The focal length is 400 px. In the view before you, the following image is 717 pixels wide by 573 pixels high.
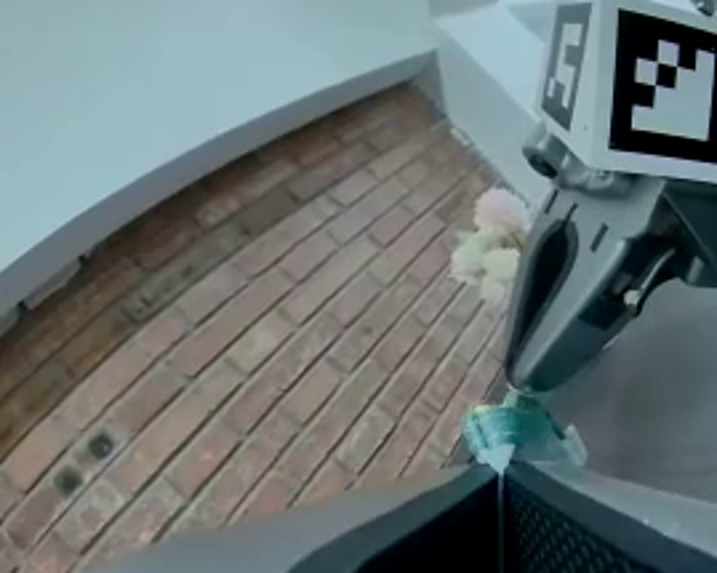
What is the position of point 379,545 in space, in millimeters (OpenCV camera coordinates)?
(1, 48, 71)

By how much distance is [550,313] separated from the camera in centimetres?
17.7

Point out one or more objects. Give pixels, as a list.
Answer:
- pouch [518, 435]

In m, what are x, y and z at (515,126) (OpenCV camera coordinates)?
(0.396, -0.430, 0.958)

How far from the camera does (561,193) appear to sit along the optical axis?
196mm

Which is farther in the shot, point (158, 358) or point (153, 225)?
point (153, 225)

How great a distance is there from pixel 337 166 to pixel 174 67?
37.9 cm

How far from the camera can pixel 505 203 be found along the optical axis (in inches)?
18.84

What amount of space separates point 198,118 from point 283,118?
0.548ft

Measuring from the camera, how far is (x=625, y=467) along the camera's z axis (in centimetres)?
33.7

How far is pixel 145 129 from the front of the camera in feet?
2.048

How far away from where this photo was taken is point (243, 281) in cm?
74.0

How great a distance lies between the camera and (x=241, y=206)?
78.9 centimetres

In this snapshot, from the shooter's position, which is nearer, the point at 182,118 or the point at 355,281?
the point at 182,118

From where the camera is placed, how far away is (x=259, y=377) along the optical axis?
68.7cm

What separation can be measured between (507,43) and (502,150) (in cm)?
34.0

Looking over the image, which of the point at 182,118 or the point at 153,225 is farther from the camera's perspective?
the point at 153,225

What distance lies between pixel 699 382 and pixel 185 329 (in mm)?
726
